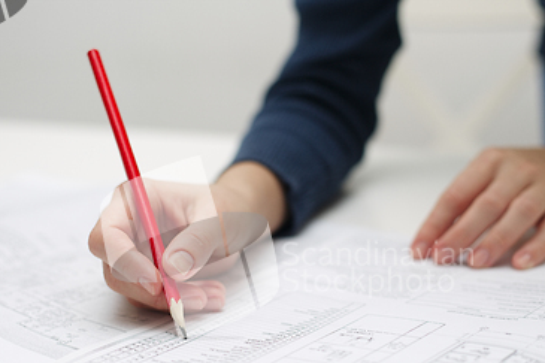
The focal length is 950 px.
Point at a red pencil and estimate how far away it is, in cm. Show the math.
Location: (139, 190)
Opposite edges: (94, 50), (184, 336)
Span in the image = sqrt((184 - 94)**2 + (336 - 50)**2) = 300 px
True span ~ 16.8 cm
Distance = focal length * true span / span in the image = 950 * 16.8 / 300 = 53.2 cm
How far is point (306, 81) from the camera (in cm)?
79.8
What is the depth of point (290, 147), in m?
0.741
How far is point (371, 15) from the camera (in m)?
0.799
